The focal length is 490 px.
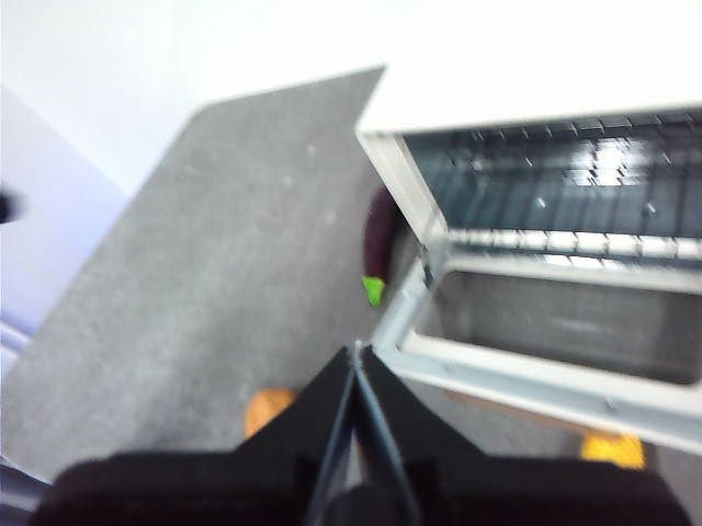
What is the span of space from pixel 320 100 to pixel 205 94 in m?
0.33

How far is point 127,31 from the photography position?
0.99 meters

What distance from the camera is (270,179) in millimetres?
821

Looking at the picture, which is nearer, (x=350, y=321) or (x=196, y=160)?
(x=350, y=321)

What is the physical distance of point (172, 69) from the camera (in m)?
1.04

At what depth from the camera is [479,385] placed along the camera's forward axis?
1.265 ft

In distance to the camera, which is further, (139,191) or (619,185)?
(139,191)

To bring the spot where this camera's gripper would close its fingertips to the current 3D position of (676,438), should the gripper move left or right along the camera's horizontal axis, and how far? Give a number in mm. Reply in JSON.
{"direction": "right", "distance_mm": 198}

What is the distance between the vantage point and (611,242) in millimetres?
419

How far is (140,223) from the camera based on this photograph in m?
0.93

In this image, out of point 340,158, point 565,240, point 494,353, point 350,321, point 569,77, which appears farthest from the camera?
point 340,158

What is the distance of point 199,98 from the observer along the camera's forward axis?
109.5cm

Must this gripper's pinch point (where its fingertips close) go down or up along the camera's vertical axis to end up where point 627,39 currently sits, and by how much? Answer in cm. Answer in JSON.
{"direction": "up", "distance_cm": 17.6}

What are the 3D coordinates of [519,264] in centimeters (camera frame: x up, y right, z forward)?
(-0.3, 15.3, 47.5)

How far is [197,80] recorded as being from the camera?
3.473ft

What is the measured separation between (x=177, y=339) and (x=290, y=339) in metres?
0.20

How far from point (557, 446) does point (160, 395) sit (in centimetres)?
47.7

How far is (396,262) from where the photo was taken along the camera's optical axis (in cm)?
58.8

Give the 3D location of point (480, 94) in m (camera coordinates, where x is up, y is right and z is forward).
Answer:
(0.126, 0.091, 0.374)

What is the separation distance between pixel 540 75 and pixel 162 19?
0.84m

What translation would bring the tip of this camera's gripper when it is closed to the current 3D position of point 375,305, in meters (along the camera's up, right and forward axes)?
(-0.024, 0.018, 0.427)

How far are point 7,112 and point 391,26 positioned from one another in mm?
1030

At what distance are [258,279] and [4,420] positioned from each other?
46.5cm

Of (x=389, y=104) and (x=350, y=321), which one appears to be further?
(x=350, y=321)

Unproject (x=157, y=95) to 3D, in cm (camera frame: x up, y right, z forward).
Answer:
(37.4, -45.6, 112.0)

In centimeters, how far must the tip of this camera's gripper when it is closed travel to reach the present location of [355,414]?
2.1

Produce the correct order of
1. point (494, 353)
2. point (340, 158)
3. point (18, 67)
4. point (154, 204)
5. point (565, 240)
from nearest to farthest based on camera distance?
point (494, 353)
point (565, 240)
point (340, 158)
point (154, 204)
point (18, 67)
